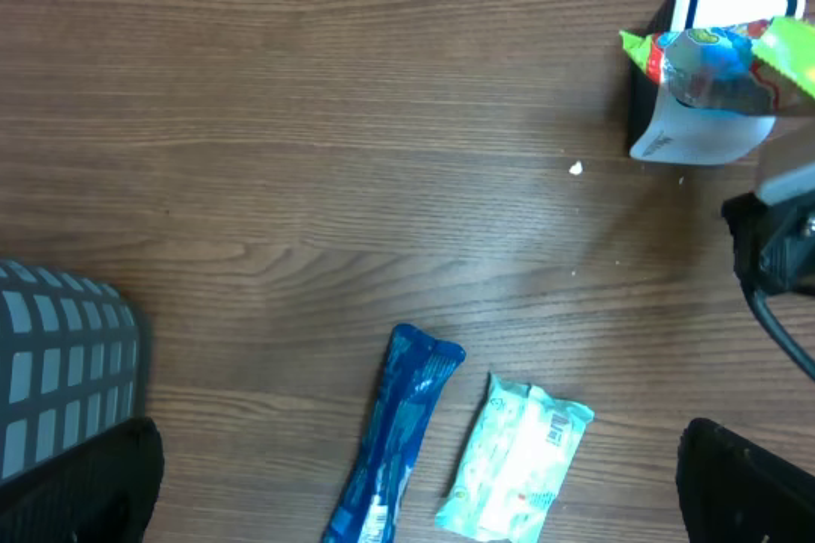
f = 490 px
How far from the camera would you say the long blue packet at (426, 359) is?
approximately 14.8 inches
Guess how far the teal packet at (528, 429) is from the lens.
approximately 14.7 inches
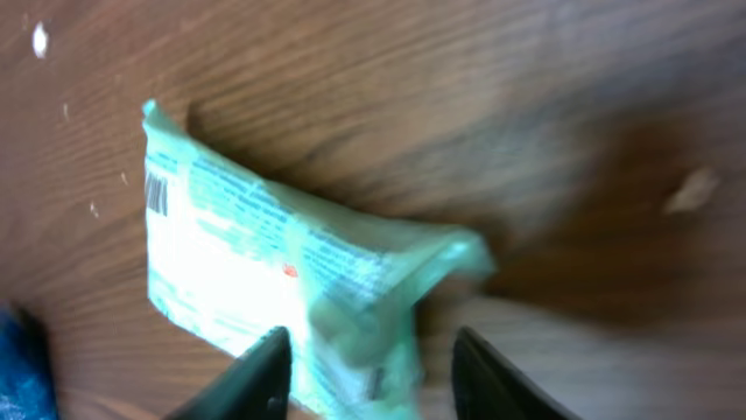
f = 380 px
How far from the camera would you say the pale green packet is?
approximately 4.3 inches
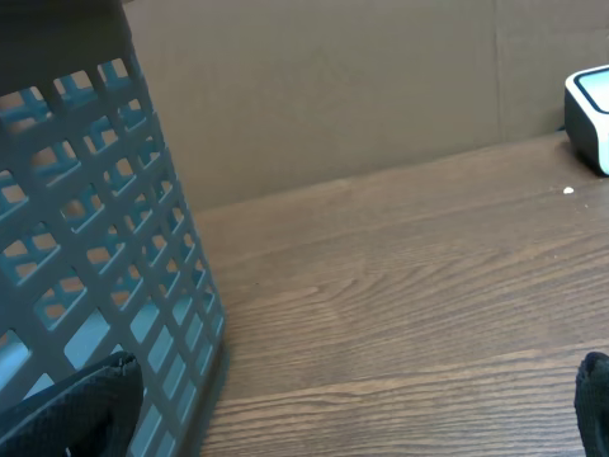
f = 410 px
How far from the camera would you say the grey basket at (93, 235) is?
approximately 7.4 inches
